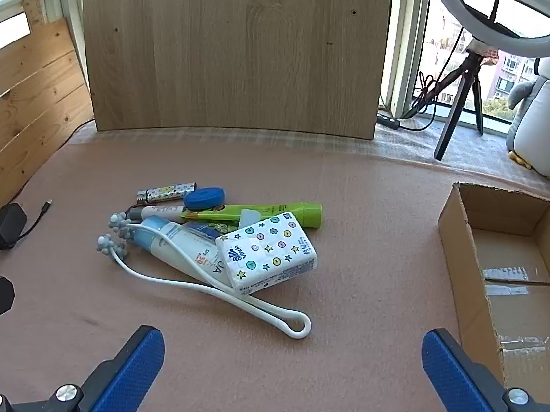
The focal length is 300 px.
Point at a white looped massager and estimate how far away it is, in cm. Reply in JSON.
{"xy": [211, 291], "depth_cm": 26.5}
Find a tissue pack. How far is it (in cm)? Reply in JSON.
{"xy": [268, 254], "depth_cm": 25.0}
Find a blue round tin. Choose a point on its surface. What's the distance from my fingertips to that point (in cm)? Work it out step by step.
Where the fingertips would meet: pixel (295, 324), depth ≈ 12.9 cm
Blue round tin: pixel (204, 198), depth ≈ 33.6 cm
Forward = object depth - fingertip depth = 33.6 - 12.9 = 20.7 cm
Right of the fingertips ≈ -10.2 cm
Down from the fingertips ≈ -8.5 cm
Straight-line distance = √(forward² + right² + down²) = √(20.7² + (-10.2)² + (-8.5)²) = 24.6 cm
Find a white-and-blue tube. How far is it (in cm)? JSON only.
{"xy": [177, 249], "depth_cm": 28.1}
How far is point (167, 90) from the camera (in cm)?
45.9
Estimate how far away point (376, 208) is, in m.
0.362
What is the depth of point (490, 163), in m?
0.450
